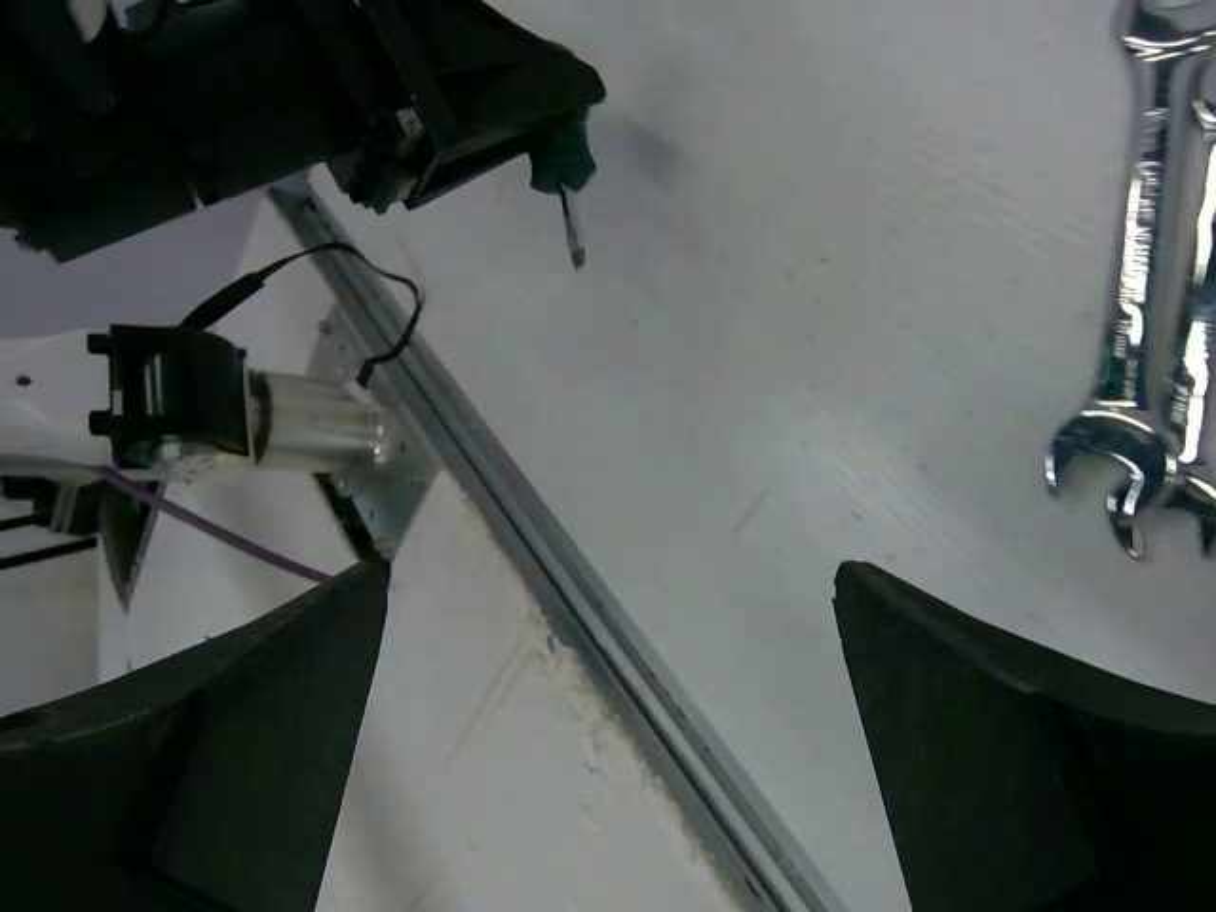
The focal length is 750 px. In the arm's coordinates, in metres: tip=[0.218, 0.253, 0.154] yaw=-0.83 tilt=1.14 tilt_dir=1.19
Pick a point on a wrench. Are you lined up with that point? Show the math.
Wrench: pixel (1163, 33)
Going straight down, the gripper lands at: (924, 560)
Error right in the picture ≈ 0.084 m
Error up in the picture ≈ 0.157 m
Picture right, in the arm's axes = (cos(yaw), sin(yaw)) = (cos(-0.83), sin(-0.83)) = (0.675, -0.738)
Picture up, in the arm's axes = (-sin(yaw), cos(yaw)) = (0.738, 0.675)
Move = error right * picture right + error up * picture up = 0.084 * (0.675, -0.738) + 0.157 * (0.738, 0.675) = (0.173, 0.044) m
Goal = tip + move = (0.218, 0.253) + (0.173, 0.044) = (0.391, 0.297) m
Length of the move = sqrt(0.173^2 + 0.044^2) = 0.179 m
Lined up (within 0.02 m)? 0.179 >= 0.02, so no
